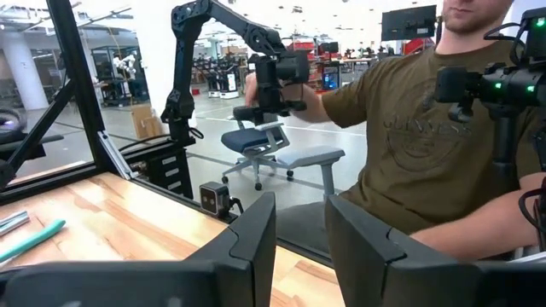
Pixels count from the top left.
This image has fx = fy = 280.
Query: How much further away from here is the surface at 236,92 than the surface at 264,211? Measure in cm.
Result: roughly 461.2 centimetres
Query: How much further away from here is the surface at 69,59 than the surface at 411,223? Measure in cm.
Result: roughly 11.6 centimetres
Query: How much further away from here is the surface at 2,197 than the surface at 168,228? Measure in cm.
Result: roughly 13.6 centimetres
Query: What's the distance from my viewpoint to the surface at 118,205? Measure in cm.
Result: roughly 55.3 centimetres
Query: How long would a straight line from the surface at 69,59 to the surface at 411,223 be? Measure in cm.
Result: roughly 84.9 centimetres
